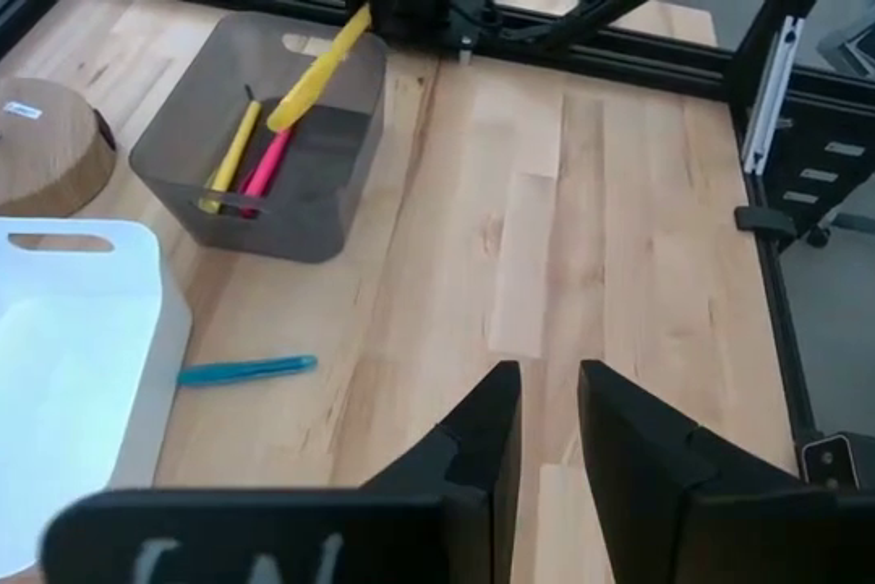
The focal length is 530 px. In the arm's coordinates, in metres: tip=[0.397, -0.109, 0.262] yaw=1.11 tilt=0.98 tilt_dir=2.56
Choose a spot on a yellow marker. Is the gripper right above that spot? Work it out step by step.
Yellow marker: pixel (297, 103)
Spot straight below the gripper: (452, 574)
Error right in the picture ≈ -0.115 m
Error up in the picture ≈ 0.221 m
Picture right, in the arm's axes = (cos(yaw), sin(yaw)) = (cos(1.11), sin(1.11)) = (0.445, 0.896)
Picture up, in the arm's axes = (-sin(yaw), cos(yaw)) = (-0.896, 0.445)
Move = error right × picture right + error up × picture up = -0.115 × (0.445, 0.896) + 0.221 × (-0.896, 0.445) = (-0.249, -0.005) m
Target = tip + move = (0.397, -0.109) + (-0.249, -0.005) = (0.148, -0.114) m
Distance to move = √((-0.249)² + (-0.005)²) = 0.249 m
Lined up (within 0.02 m)? 0.249 ≥ 0.02, so no
